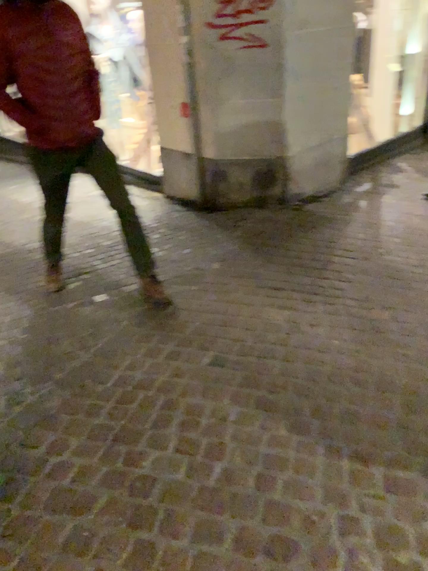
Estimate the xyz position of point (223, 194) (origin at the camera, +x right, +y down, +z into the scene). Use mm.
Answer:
(88, -753, 4148)

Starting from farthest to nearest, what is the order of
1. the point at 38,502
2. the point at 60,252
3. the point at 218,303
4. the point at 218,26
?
1. the point at 218,26
2. the point at 60,252
3. the point at 218,303
4. the point at 38,502

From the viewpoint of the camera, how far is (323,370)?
2.04 metres

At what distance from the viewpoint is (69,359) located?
2.24 m

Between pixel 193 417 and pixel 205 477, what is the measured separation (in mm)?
296

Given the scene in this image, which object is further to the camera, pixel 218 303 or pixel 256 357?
pixel 218 303

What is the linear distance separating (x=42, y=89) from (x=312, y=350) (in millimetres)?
1782

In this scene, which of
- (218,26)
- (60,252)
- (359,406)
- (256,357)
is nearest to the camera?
(359,406)

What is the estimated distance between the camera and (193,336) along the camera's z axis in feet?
7.65

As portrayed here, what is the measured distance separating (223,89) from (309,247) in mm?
1511

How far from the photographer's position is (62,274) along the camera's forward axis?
3.18m

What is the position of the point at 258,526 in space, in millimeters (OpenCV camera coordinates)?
(134, 729, 1384)

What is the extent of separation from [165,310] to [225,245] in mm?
955

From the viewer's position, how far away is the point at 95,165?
260 cm

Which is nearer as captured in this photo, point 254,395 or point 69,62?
point 254,395

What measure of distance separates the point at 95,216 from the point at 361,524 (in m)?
3.79

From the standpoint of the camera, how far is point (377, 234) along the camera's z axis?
340 cm

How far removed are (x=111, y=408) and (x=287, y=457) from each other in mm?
728

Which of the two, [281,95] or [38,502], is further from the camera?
[281,95]

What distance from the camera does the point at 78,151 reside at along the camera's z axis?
8.10 ft

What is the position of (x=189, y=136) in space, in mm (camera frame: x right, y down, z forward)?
(-213, -1293, 4238)

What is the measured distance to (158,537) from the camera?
4.48 feet

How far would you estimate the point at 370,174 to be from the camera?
4949mm
